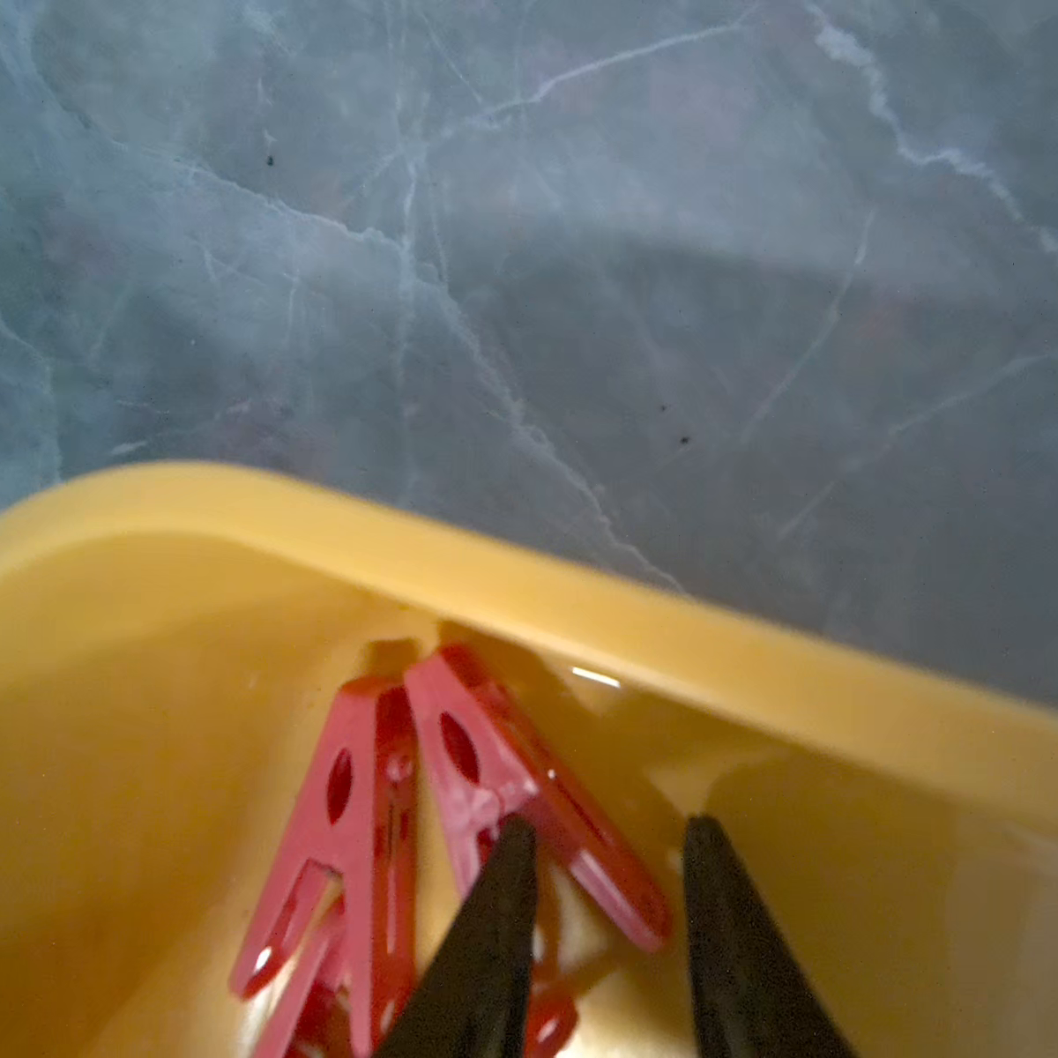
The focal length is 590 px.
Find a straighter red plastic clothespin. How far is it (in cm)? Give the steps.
Position in the image: (349, 839)
Edge pixels: (278, 852), (413, 902)
Span in the image = sqrt((413 - 278)^2 + (902 - 852)^2) = 144 px
True span ≈ 2.6 cm
Depth = focal length * true span / span in the image = 590 * 2.6 / 144 = 10.7 cm
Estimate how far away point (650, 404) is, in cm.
10.7
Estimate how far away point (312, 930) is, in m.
0.109
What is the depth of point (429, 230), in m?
0.122
